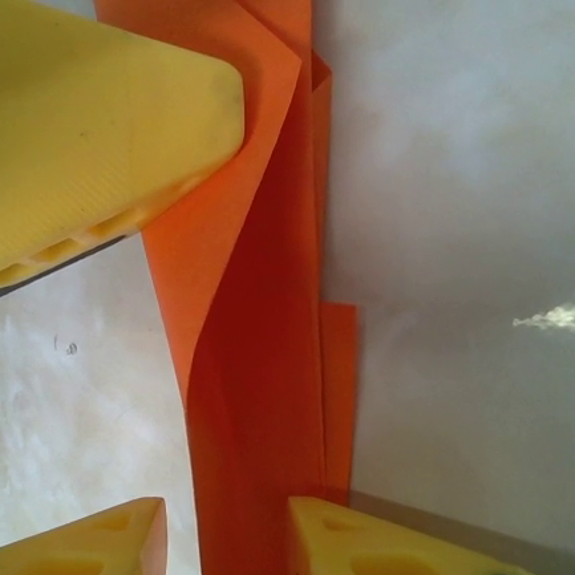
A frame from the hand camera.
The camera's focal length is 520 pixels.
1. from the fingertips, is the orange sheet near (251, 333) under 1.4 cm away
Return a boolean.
False
